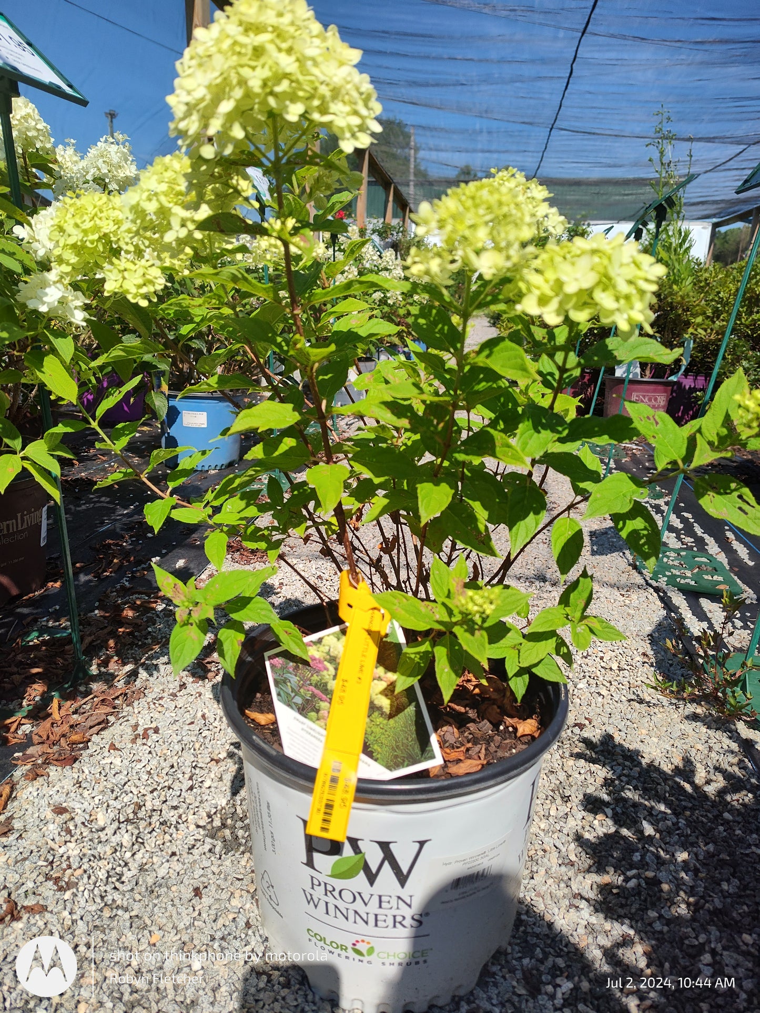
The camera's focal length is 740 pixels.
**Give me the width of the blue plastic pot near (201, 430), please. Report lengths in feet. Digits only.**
0.8

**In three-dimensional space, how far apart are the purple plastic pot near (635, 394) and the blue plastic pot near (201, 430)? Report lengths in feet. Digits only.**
4.9

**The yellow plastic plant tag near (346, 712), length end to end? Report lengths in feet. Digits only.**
0.6

